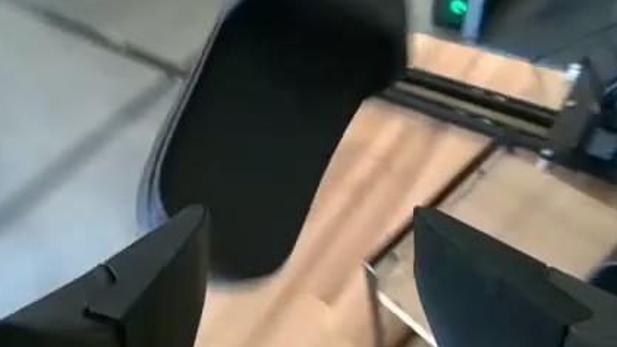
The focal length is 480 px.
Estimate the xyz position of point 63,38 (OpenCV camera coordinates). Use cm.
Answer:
(-149.9, -82.5, 276.0)

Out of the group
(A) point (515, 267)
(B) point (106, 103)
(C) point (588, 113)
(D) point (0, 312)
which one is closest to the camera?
(A) point (515, 267)

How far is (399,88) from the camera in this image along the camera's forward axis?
29.93 inches

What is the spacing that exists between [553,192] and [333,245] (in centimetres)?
25.3

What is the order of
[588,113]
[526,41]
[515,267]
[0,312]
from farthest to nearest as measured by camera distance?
1. [526,41]
2. [0,312]
3. [588,113]
4. [515,267]

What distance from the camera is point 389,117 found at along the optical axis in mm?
742

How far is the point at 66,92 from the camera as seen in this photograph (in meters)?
2.403

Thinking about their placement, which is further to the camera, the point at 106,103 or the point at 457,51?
the point at 106,103

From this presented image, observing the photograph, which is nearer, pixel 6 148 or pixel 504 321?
pixel 504 321

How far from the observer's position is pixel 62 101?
92.81 inches

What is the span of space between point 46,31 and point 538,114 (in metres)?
3.016

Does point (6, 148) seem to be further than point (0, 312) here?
Yes

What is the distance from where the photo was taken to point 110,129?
85.34 inches

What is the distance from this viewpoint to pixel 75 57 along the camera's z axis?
2607mm

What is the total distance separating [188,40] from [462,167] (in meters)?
2.223

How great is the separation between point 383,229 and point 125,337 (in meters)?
0.568

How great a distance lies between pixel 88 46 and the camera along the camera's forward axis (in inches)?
105.26

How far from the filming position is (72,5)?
2.992 m

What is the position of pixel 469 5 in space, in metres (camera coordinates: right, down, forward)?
(0.630, -0.663, 1.867)

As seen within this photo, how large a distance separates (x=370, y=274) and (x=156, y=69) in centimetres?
230.3

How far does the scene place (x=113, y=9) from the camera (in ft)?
9.527

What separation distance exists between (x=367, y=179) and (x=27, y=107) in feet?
7.587

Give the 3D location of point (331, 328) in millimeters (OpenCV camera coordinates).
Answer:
(25, 170, 534)
